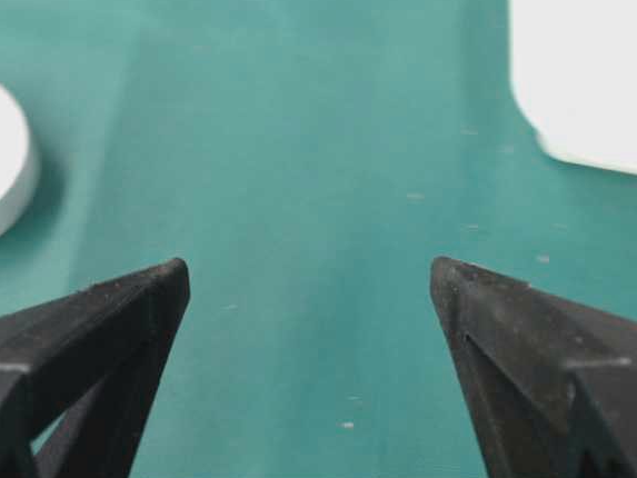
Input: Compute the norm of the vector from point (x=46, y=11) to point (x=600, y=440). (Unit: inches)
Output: 11.9 in
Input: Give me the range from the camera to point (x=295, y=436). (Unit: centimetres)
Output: 24.3 cm
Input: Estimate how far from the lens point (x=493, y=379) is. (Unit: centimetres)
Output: 12.7 cm
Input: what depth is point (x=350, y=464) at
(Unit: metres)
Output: 0.241 m
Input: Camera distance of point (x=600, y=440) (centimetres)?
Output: 8.1 cm
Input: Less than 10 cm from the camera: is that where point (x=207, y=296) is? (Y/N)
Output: N
